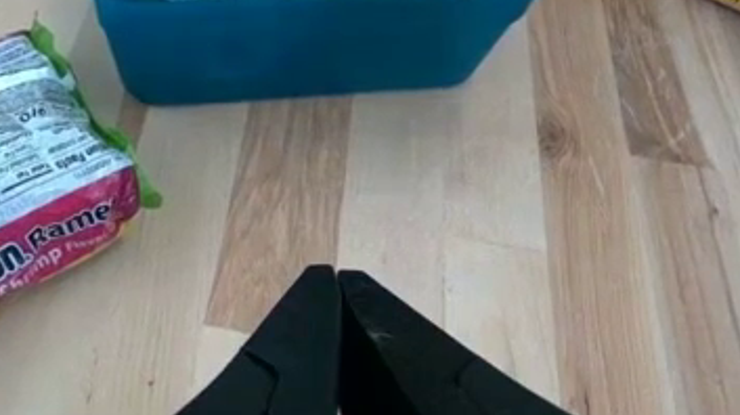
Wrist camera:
- Work out whether the spot at (242, 70) or the spot at (636, 30) is the more distant one.
- the spot at (636, 30)
- between the spot at (728, 114) and the spot at (9, 9) which is further from camera
- the spot at (728, 114)
- So how far away from us is the spot at (200, 78) in this picture? I need it in centimeters.
- approx. 28.0cm
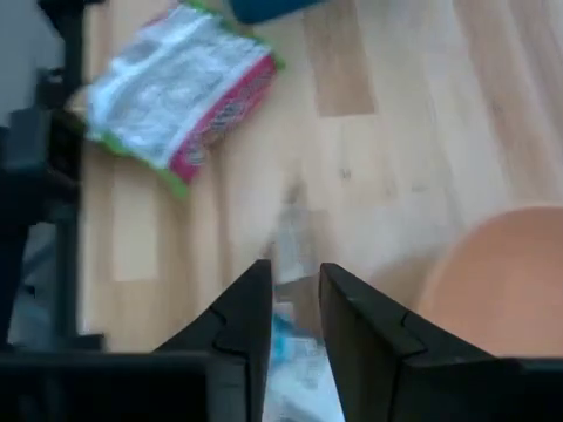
- Work out whether the spot at (409, 61) or the spot at (354, 223) is the more distant one.
- the spot at (409, 61)
- So how far away from us is the spot at (112, 135) in this picture? I need it in centimeters.
- approx. 24.7cm
